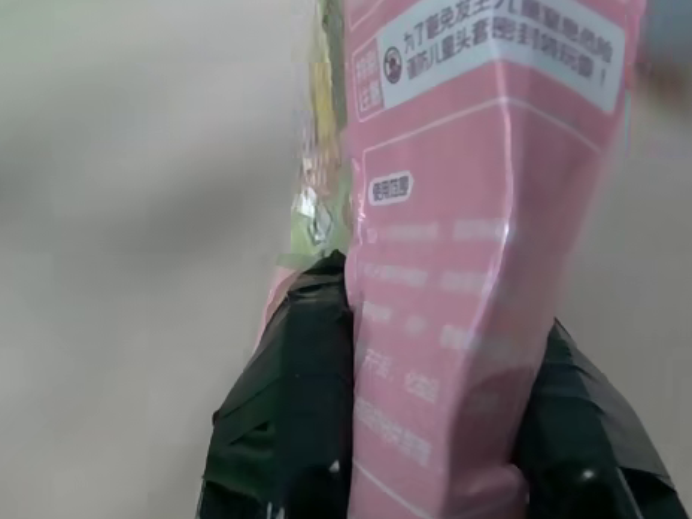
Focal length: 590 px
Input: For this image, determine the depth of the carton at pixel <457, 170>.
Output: The carton at pixel <457, 170> sits about 2.2 in away.
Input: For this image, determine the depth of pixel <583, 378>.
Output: Pixel <583, 378> sits about 2.6 in away.
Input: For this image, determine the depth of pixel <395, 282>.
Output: Pixel <395, 282> sits about 2.3 in away.
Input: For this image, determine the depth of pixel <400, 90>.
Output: Pixel <400, 90> sits about 2.3 in away.
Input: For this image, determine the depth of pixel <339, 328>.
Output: Pixel <339, 328> sits about 2.6 in away.
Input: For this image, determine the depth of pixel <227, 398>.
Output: Pixel <227, 398> sits about 2.6 in away.
